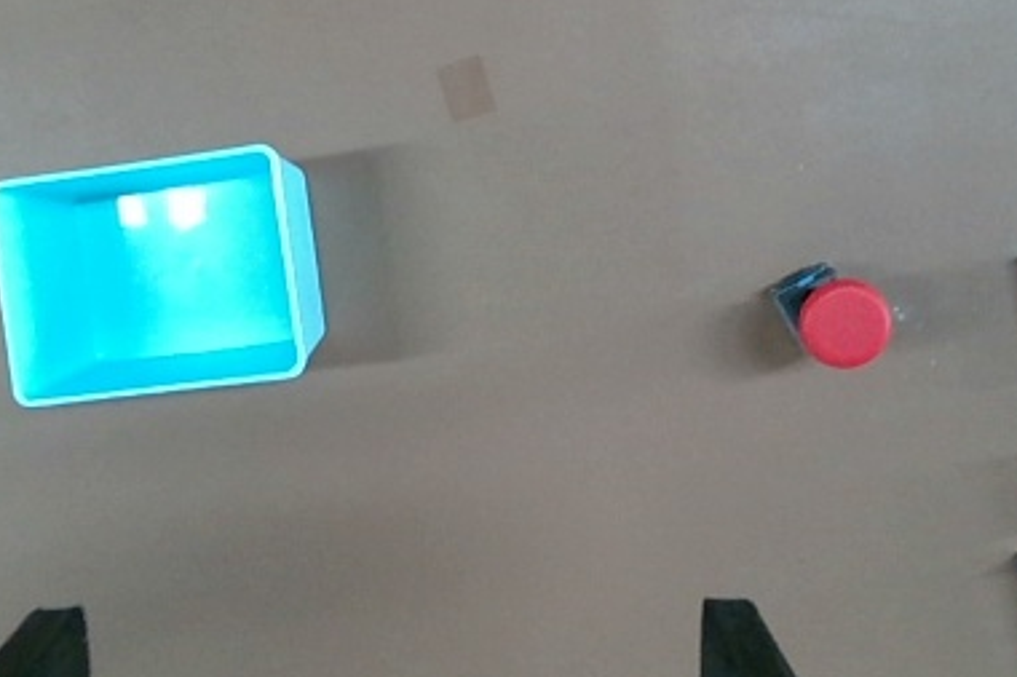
Query: Before the grasp: does the red button fit within a 6 cm grip aperture?
1: Yes 2: No
Result: 1
